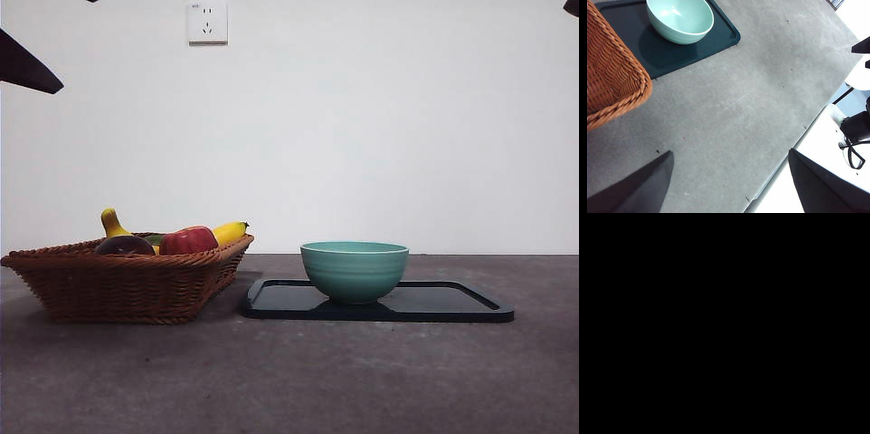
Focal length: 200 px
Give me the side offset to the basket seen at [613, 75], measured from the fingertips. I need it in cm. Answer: Left 16.7 cm
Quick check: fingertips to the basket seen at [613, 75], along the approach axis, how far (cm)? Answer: 17.5 cm
